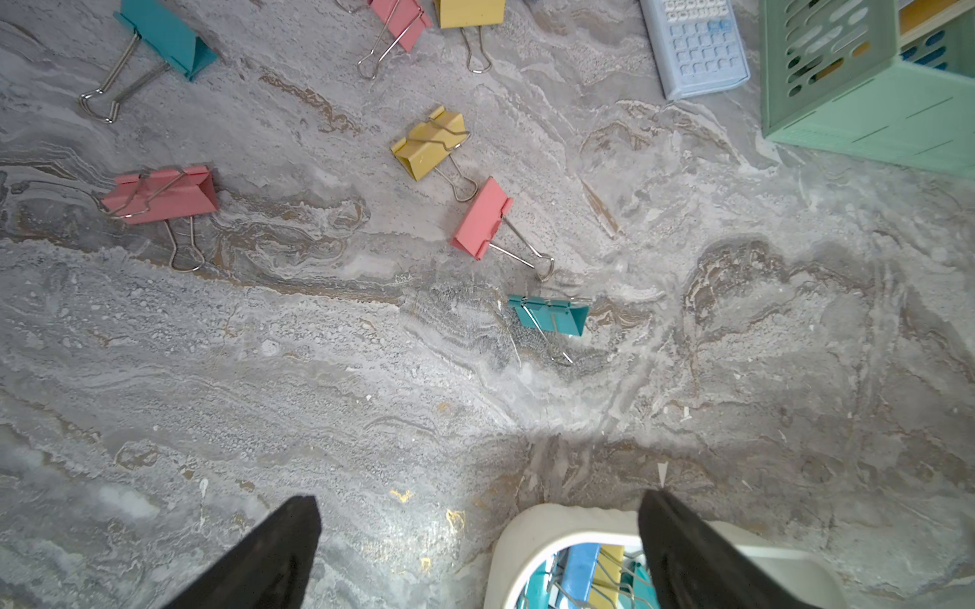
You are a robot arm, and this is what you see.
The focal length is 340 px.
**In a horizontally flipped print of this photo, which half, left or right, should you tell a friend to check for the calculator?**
Left.

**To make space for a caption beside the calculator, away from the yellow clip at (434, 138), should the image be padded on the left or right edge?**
Right.

